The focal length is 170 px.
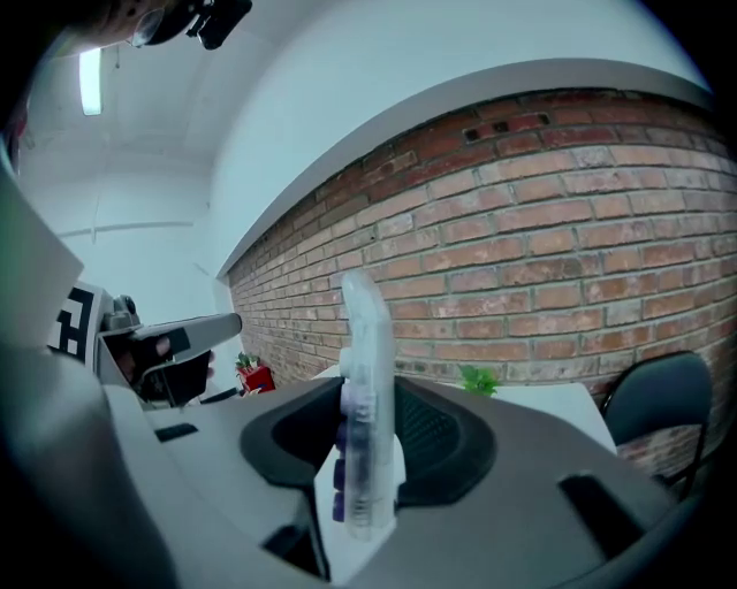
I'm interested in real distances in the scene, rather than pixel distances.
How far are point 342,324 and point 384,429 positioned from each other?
547 mm

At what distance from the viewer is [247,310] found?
132.5 centimetres

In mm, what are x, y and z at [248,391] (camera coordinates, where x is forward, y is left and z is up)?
(1156, 1004, -824)

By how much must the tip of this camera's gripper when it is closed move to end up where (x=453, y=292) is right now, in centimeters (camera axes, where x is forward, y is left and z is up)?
(28.3, -20.6, 5.3)

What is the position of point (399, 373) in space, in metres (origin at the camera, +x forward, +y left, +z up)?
(0.509, -0.093, -0.252)

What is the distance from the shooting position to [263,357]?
1256 mm

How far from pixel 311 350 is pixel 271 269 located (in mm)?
516

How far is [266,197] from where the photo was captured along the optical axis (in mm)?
580

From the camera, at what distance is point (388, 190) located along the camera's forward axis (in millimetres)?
443

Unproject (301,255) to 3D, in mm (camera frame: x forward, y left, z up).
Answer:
(718, 296, 159)

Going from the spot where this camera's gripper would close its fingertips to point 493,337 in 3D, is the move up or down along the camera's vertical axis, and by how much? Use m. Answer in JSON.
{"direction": "down", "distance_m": 0.051}

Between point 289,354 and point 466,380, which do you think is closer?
point 466,380

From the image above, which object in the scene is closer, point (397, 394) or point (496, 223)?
point (397, 394)

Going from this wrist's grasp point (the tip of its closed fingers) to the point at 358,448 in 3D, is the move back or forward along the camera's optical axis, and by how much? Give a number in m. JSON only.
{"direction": "back", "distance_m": 0.021}

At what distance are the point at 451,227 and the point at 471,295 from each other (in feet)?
0.54

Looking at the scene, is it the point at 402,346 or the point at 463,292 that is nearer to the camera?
the point at 463,292

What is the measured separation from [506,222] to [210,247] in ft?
8.16

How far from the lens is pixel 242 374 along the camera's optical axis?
1.15m

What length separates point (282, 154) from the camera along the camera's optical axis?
0.49m

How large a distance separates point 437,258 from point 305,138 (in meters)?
0.53

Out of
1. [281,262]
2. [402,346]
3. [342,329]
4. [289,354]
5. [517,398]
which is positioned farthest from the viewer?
[289,354]

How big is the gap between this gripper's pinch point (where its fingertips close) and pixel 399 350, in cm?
42.2

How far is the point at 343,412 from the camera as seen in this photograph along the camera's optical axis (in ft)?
0.31

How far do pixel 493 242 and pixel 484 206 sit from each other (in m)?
0.08

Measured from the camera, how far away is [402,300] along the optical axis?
472 millimetres

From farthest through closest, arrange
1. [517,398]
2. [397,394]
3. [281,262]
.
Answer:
[281,262], [517,398], [397,394]

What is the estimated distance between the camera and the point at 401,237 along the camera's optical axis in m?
0.45
